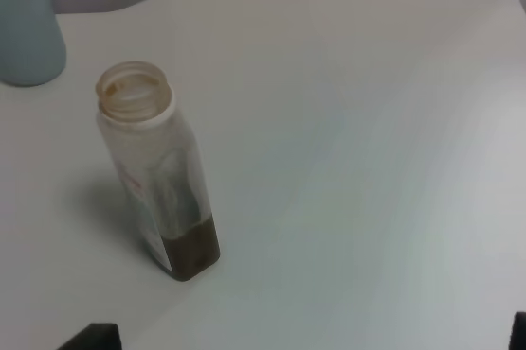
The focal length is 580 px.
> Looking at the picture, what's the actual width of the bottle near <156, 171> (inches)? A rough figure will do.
2 inches.
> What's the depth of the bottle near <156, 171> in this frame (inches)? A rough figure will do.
13 inches.
